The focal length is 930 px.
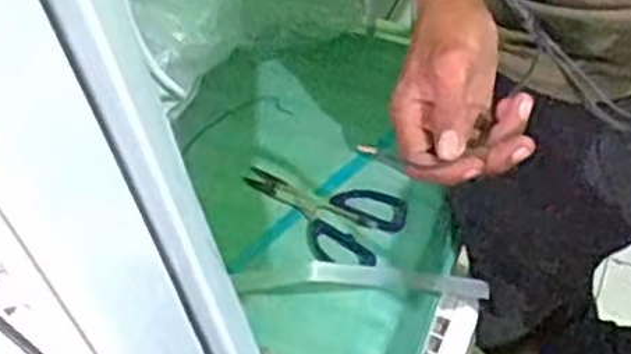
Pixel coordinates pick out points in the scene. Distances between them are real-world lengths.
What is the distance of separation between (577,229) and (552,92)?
176 mm

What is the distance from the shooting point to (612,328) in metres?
1.088

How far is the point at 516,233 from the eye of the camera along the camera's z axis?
0.942 meters

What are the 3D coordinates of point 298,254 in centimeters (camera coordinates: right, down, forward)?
(-1.7, 7.7, 91.7)

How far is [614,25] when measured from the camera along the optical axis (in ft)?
2.456

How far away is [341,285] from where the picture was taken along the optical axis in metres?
0.893

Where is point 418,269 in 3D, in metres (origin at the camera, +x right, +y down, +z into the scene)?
(0.109, 0.098, 0.970)

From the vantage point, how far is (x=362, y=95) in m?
1.067

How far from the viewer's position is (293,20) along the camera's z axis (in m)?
1.075

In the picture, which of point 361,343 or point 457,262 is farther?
point 457,262

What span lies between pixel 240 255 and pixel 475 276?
0.847 ft

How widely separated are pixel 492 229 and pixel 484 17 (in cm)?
38.2

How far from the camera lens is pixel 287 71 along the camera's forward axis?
1.043 metres

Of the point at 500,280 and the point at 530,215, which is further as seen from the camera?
the point at 500,280

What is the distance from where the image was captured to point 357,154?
98.1 cm

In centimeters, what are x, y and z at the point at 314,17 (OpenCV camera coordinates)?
(-0.2, -18.4, 108.0)

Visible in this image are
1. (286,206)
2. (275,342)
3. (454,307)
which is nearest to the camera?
(275,342)

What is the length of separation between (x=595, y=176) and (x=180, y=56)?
43.4 cm

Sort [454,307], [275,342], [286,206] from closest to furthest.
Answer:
[275,342] < [286,206] < [454,307]

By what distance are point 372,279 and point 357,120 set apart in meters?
0.228

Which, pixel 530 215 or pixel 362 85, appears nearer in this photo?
pixel 530 215

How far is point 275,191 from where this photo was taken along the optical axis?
973mm

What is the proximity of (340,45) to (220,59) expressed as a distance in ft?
0.514
